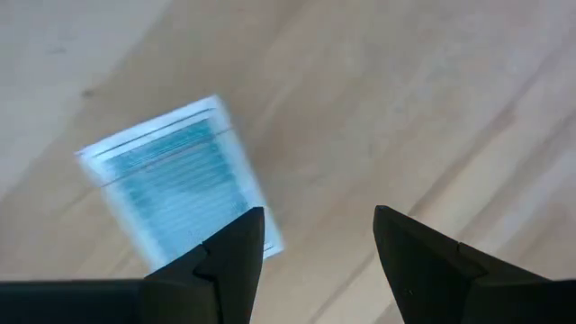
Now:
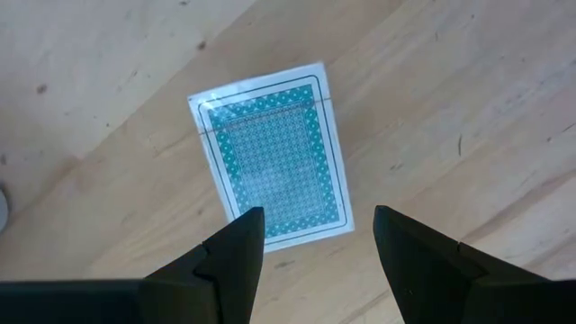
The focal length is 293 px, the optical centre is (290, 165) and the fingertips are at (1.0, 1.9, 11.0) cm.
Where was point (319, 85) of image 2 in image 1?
[217, 118]
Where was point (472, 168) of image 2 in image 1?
[384, 166]
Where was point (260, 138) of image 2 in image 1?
[167, 179]
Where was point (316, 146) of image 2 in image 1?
[227, 177]
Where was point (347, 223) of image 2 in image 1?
[276, 244]
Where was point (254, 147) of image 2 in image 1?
[162, 189]
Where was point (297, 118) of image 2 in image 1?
[200, 153]
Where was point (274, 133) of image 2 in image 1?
[181, 172]
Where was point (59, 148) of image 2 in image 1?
out of view
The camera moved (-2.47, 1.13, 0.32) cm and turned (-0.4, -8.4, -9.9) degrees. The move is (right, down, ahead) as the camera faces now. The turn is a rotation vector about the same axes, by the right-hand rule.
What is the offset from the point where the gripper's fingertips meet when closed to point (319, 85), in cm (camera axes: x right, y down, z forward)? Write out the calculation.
In image 1: (217, 118)
Lens distortion: small
Without the rotation = (217, 118) rotated by (0.4, 8.4, 9.9) degrees = (270, 109)
Parallax in x = 270 − 319 = -49 px
Pixels from centre = 270 − 290 = -20 px
Depth = (focal length × move right − pixels from centre × move ahead) / parallax = (293 × (-2.47) − (-20) × 0.32) / (-49) = (-723.71 − (-6.4)) / (-49) = -717.31 / (-49) = 14.6 cm
Right of the camera = (x − centre x) × depth / focal length = (319 − 290) × 14.6 / 293 = 1.4 cm
Down from the camera = (y − centre y) × depth / focal length = (85 − 165) × 14.6 / 293 = -4.0 cm
Offset = (right, down, depth) − fingertips = (1.4, -4.0, 14.6) − (1.0, 1.9, 11.0) = (0.4, -5.9, 3.6) cm
Between the fingers? no
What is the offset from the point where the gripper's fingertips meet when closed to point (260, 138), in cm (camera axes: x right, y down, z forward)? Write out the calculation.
In image 1: (167, 179)
Lens distortion: small
Without the rotation = (167, 179) rotated by (0.4, 8.4, 9.9) degrees = (214, 160)
Parallax in x = 214 − 260 = -46 px
Pixels from centre = 214 − 290 = -76 px
Depth = (focal length × move right − pixels from centre × move ahead) / parallax = (293 × (-2.47) − (-76) × 0.32) / (-46) = (-723.71 − (-24.32)) / (-46) = -699.39 / (-46) = 15.2 cm
Right of the camera = (x − centre x) × depth / focal length = (260 − 290) × 15.2 / 293 = -1.6 cm
Down from the camera = (y − centre y) × depth / focal length = (138 − 165) × 15.2 / 293 = -1.4 cm
Offset = (right, down, depth) − fingertips = (-1.6, -1.4, 15.2) − (1.0, 1.9, 11.0) = (-2.6, -3.3, 4.2) cm
Between the fingers? no
